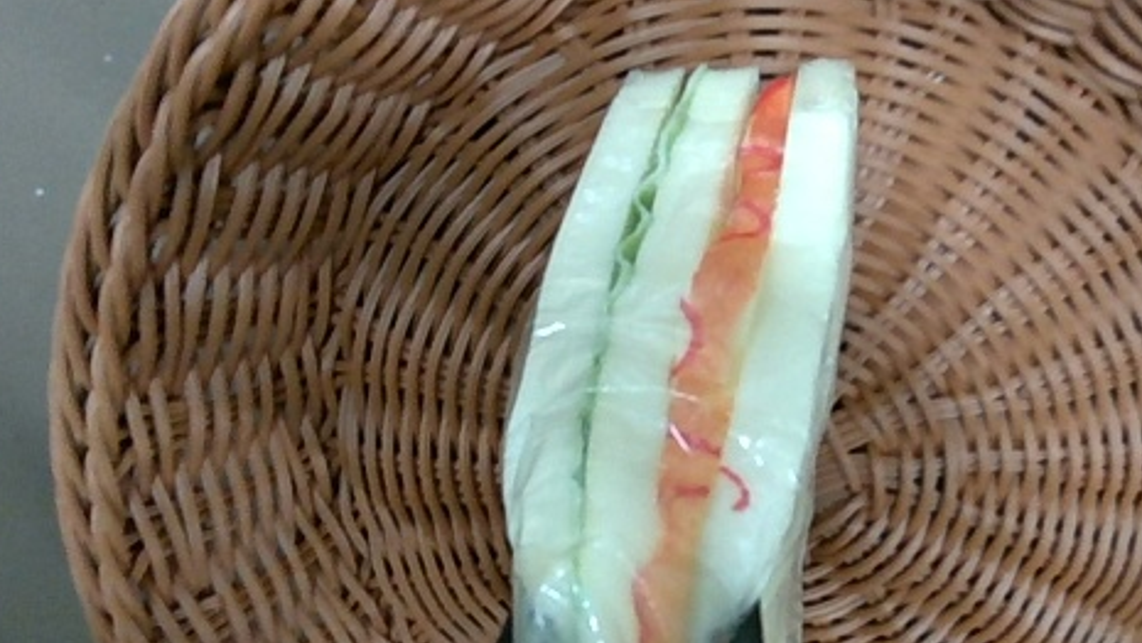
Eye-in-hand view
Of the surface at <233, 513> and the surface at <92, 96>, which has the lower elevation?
The surface at <92, 96>.
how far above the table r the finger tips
8.1 cm.
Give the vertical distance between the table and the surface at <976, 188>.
1.7 cm.
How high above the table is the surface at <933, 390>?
1.7 cm.
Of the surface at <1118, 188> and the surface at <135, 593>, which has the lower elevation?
The surface at <1118, 188>.
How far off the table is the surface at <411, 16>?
3.5 cm.
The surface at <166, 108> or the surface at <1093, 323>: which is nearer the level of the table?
The surface at <1093, 323>.
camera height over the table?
22.8 cm.
